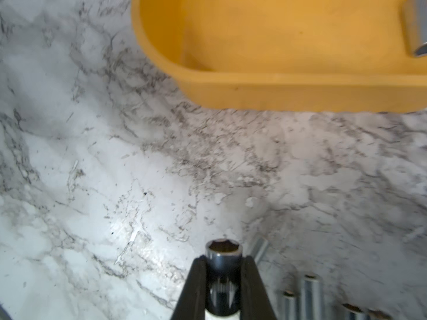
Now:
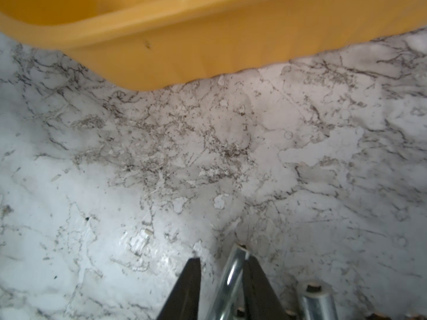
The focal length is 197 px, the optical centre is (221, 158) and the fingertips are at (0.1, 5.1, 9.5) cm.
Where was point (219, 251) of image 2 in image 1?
[243, 238]
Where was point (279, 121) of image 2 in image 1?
[303, 153]
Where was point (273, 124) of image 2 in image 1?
[298, 154]
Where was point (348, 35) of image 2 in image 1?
[363, 107]
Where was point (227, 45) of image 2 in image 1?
[282, 98]
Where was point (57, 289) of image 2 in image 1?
[112, 242]
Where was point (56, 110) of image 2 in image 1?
[133, 105]
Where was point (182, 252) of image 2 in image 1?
[215, 233]
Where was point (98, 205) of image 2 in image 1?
[155, 185]
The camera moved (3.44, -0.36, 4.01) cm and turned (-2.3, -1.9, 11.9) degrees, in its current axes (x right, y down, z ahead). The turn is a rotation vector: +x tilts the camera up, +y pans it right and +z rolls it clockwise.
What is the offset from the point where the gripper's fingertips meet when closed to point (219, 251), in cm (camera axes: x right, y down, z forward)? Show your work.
In image 1: (243, 238)
Lens distortion: small
With the camera's turn undone = (243, 238) rotated by (2.3, 1.9, -11.9) degrees = (264, 223)
Parallax in x = 264 - 219 = 45 px
Pixels from centre = 264 - 221 = 43 px
Depth = (focal length * move right - pixels from centre * move ahead) / parallax = (197 * 3.44 - 43 * 4.01) / 45 = (677.68 - 172.43) / 45 = 505.25 / 45 = 11.2 cm
Right of the camera ≈ -0.1 cm
Down from the camera ≈ 4.9 cm
Offset = (right, down, depth) - fingertips = (-0.1, 4.9, 11.2) - (0.1, 5.1, 9.5) = (-0.2, -0.2, 1.7) cm
Between the fingers? no
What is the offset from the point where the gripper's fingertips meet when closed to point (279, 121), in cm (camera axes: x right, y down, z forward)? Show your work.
In image 1: (303, 153)
Lens distortion: small
With the camera's turn undone = (303, 153) rotated by (2.3, 1.9, -11.9) degrees = (307, 127)
Parallax in x = 307 - 279 = 28 px
Pixels from centre = 307 - 221 = 86 px
Depth = (focal length * move right - pixels from centre * move ahead) / parallax = (197 * 3.44 - 86 * 4.01) / 28 = (677.68 - 344.86) / 28 = 332.82 / 28 = 11.9 cm
Right of the camera = (x - centre x) * depth / focal length = (279 - 221) * 11.9 / 197 = 3.5 cm
Down from the camera = (y - centre y) * depth / focal length = (121 - 158) * 11.9 / 197 = -2.2 cm
Offset = (right, down, depth) - fingertips = (3.5, -2.2, 11.9) - (0.1, 5.1, 9.5) = (3.4, -7.3, 2.4) cm
Between the fingers? no
